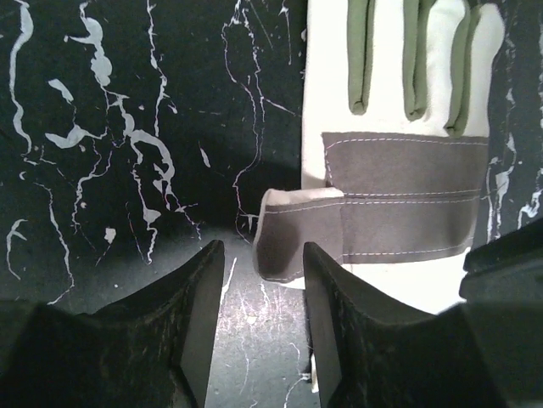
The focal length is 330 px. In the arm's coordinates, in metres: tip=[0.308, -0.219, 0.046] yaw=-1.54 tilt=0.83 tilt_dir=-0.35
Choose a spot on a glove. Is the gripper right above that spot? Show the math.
Glove: pixel (399, 70)
Spot straight below the gripper: (239, 233)
Gap right in the picture: about 0.089 m
Gap up in the picture: about 0.091 m
Picture right, in the arm's axes = (cos(yaw), sin(yaw)) = (cos(-1.54), sin(-1.54)) = (0.031, -1.000)
Picture up, in the arm's axes = (-sin(yaw), cos(yaw)) = (1.000, 0.031)
Move = gap right * picture right + gap up * picture up = 0.089 * (0.031, -1.000) + 0.091 * (1.000, 0.031) = (0.094, -0.086) m
New position = tip + move = (0.308, -0.219) + (0.094, -0.086) = (0.402, -0.305) m
Length of the move = sqrt(0.094^2 + (-0.086)^2) = 0.127 m
Lined up (within 0.02 m)? 0.127 >= 0.02, so no
